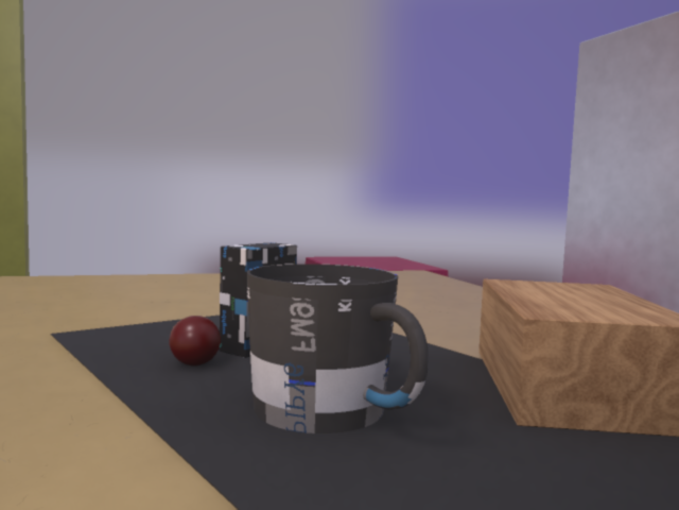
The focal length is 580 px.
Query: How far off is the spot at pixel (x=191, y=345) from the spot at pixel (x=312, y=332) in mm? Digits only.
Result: 152
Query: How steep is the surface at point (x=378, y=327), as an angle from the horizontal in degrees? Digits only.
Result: 86
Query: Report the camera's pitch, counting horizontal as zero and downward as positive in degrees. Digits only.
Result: 6
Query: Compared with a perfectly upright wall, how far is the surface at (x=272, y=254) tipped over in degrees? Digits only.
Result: 0
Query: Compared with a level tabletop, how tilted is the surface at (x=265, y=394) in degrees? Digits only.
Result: 86
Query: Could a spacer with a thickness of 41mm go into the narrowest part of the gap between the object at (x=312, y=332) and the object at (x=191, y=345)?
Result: Yep.
